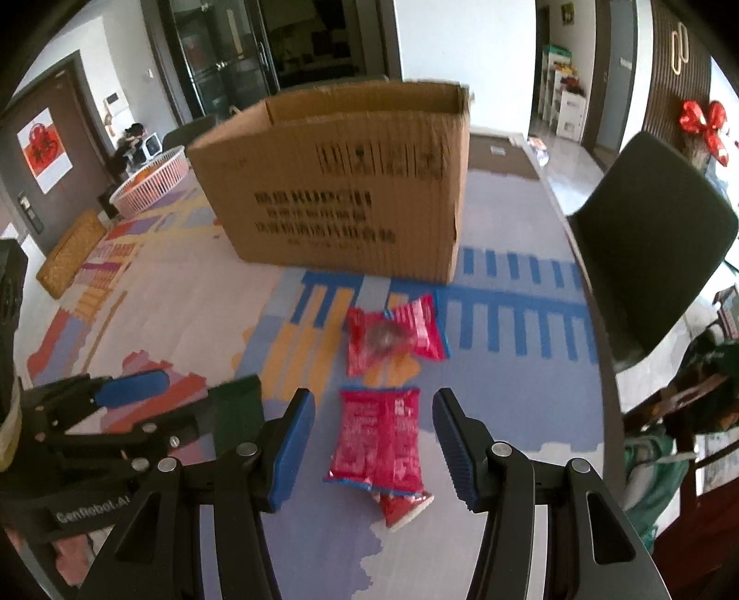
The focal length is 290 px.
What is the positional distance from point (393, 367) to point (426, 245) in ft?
0.311

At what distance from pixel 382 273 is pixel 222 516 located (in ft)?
0.747

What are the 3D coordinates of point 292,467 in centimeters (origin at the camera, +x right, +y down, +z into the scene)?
(-2.5, 4.6, 7.6)

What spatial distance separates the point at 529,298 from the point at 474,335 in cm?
6.9

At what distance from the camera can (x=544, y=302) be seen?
22.3 cm

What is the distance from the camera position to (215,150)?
0.171 m

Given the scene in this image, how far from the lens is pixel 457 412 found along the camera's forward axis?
90mm

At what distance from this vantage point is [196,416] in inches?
4.44

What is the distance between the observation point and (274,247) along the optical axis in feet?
0.858

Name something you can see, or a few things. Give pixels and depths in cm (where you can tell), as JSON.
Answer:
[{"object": "green packet", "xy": [238, 411], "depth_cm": 19.1}, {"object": "pink basket", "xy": [155, 183], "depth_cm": 47.1}, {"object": "table", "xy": [162, 300], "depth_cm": 28.8}, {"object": "woven mat", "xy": [69, 259]}, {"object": "pink-red snack packet", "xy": [377, 441], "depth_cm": 15.2}, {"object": "dark chair", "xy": [647, 240]}]

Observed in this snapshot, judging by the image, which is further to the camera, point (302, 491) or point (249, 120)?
point (249, 120)

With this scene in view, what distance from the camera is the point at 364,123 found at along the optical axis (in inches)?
5.40

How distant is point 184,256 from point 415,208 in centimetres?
33.3

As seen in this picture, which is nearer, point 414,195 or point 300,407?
point 300,407

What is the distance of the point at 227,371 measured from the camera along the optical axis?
222 millimetres

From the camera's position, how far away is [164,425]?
9.4 centimetres

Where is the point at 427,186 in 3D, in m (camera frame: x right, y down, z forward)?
(0.034, -0.083, 0.164)

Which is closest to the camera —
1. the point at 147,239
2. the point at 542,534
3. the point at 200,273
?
the point at 542,534
